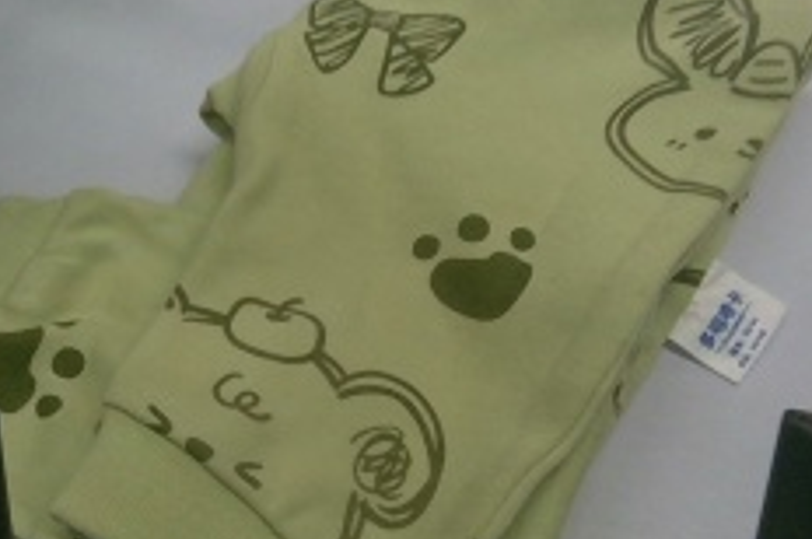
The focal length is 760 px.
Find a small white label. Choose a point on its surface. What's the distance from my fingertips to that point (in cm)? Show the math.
Where the fingertips would meet: at (367, 428), depth ≈ 11.2 cm
Small white label: at (733, 327), depth ≈ 18.9 cm
Ahead = object depth − fingertip depth = 18.9 − 11.2 = 7.7 cm
Right of the fingertips ≈ 9.7 cm
Down from the fingertips ≈ -2.1 cm
Distance = √(ahead² + right² + down²) = √(7.7² + 9.7² + (-2.1)²) = 12.6 cm
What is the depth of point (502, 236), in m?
0.177
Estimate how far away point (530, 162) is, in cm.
18.7
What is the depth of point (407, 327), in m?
0.171
